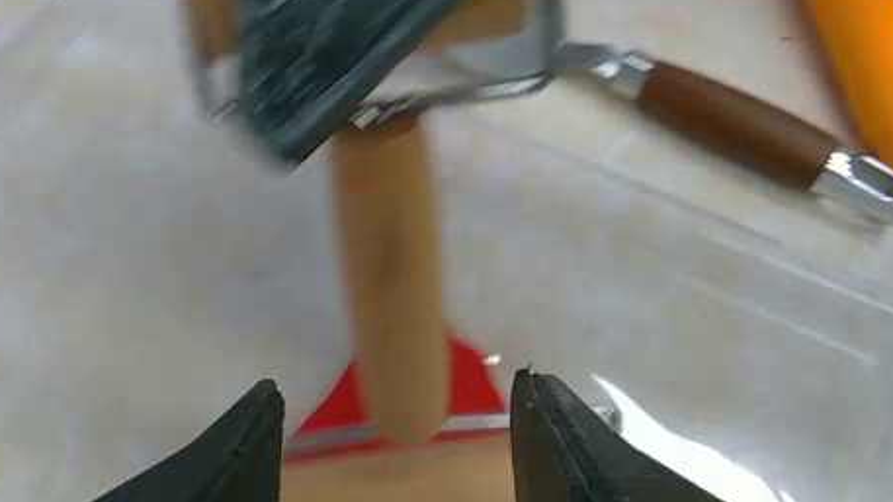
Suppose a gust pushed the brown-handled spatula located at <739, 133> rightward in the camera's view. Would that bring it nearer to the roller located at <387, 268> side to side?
no

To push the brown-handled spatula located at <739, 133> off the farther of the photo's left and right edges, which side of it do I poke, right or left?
right

